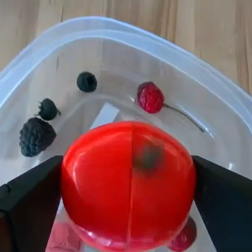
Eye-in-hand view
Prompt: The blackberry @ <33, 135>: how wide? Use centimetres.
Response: About 2.6 cm

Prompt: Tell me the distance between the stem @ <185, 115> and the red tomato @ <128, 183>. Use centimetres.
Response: About 11.1 cm

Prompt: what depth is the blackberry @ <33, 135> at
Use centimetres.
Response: About 15.3 cm

